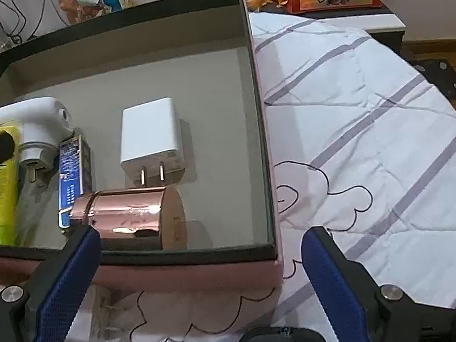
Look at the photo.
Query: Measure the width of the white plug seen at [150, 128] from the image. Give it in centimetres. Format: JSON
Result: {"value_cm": 4.0}
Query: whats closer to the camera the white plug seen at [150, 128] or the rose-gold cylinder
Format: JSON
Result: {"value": "rose-gold cylinder"}
